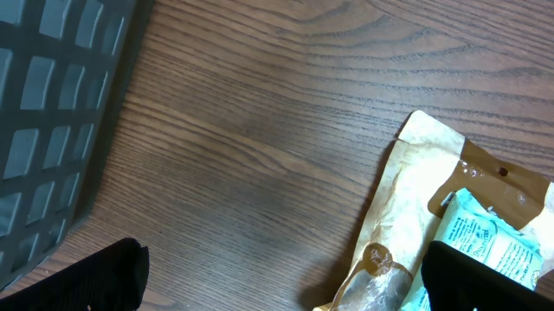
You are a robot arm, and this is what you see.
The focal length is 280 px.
Operator: How far sideways must you move the gripper to be aligned with the grey basket near (62, 34), in centimetres? Format: JSON Positive means left.
Robot: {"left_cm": 10.8}
Operator: How far sideways must you move the gripper to be aligned with the snack bag near (437, 164), in centimetres? Format: JSON Use signs: + is left.
Robot: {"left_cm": -11.6}
Operator: how much further does the gripper need to advance to be level with the snack bag near (437, 164)
(in centimetres) Format: JSON
Robot: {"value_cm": 11.0}
Operator: wrist camera vertical offset from the tool axis to the grey basket near (62, 34)
(in centimetres) Format: JSON Positive means up.
Robot: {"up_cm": 6.6}
